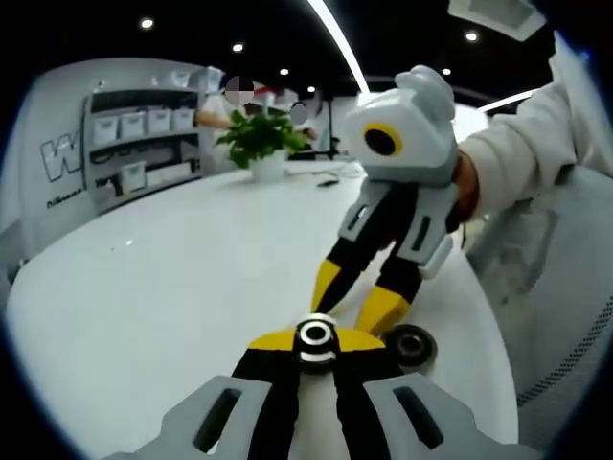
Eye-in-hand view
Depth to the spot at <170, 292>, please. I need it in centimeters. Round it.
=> 18 centimeters.
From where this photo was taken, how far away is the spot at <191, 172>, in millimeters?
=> 2272 millimeters.
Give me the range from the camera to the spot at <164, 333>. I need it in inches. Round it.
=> 5 inches.
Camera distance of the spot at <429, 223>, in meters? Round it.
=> 0.12 meters.
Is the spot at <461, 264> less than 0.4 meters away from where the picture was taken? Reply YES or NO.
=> YES.
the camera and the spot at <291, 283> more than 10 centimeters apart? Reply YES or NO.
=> YES.
